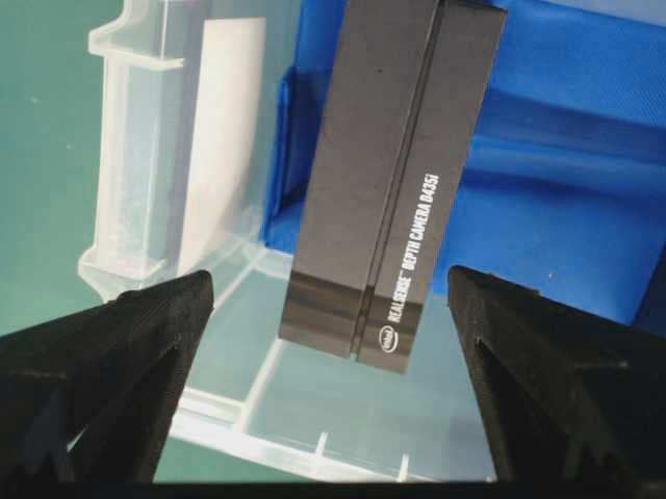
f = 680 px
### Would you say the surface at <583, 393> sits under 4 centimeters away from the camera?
No.

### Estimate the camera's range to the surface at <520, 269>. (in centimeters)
34.3 centimeters.

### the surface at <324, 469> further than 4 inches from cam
Yes.

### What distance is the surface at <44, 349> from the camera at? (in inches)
3.8 inches.

